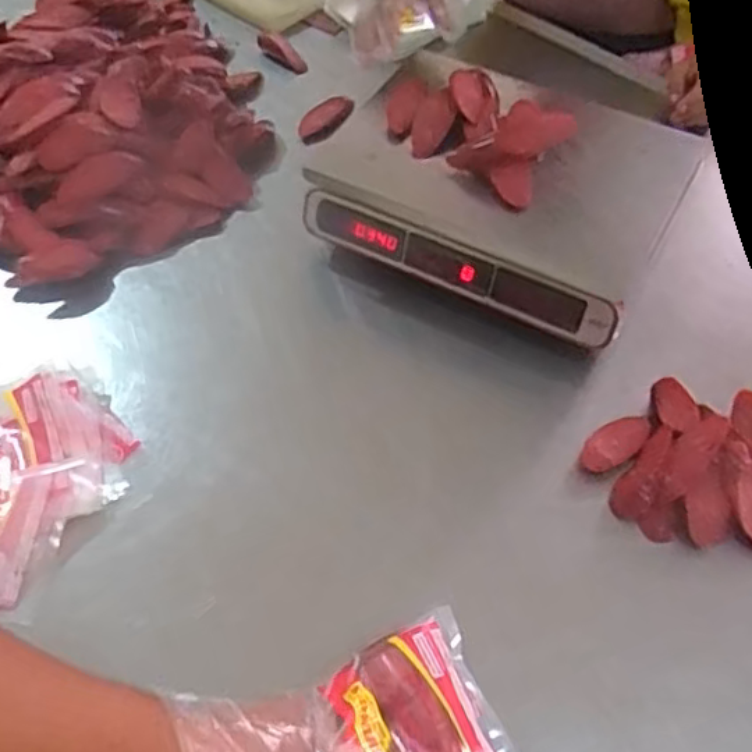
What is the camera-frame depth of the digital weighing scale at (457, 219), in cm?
84.5
